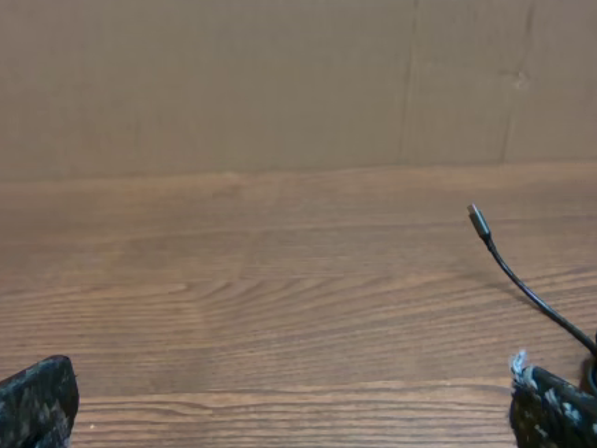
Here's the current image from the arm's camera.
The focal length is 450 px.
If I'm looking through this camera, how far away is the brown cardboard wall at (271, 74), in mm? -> ~566mm
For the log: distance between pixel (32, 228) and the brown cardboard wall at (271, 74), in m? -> ~0.337m
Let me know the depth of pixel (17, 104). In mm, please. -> ~575mm
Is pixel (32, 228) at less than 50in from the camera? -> yes
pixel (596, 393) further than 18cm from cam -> yes
